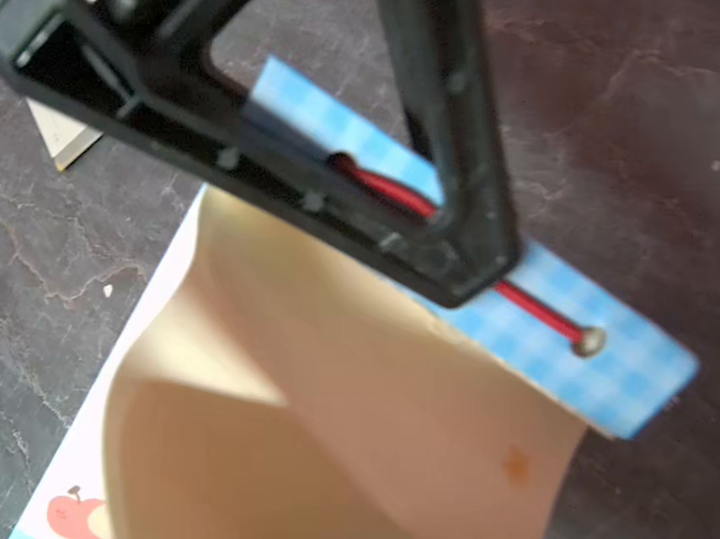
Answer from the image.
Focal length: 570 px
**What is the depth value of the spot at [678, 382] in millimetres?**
Looking through the camera, the spot at [678, 382] is about 115 mm away.

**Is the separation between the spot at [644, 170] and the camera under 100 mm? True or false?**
false

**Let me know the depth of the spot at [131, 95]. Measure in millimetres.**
The spot at [131, 95] lies at roughly 76 mm from the camera.

